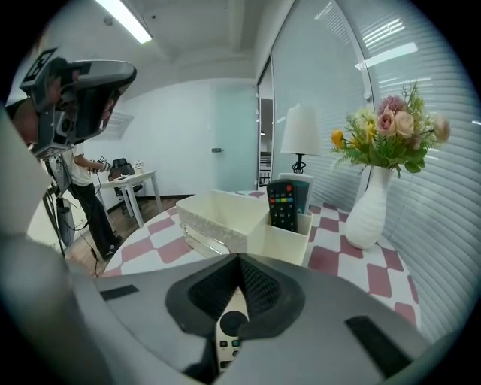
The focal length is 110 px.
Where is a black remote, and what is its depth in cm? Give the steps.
Location: (281, 192)
Endpoints: (269, 207), (295, 205)
Span in the image = sqrt((295 - 269)^2 + (207 - 205)^2) = 26 px
Physical span ≈ 4.3 cm
Distance from the camera = focal length * physical span / span in the image = 110 * 4.3 / 26 = 18.2 cm
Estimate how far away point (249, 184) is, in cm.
240.3
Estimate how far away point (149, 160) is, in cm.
206.4
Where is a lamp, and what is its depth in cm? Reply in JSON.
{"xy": [301, 139], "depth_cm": 33.8}
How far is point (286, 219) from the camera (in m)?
0.177
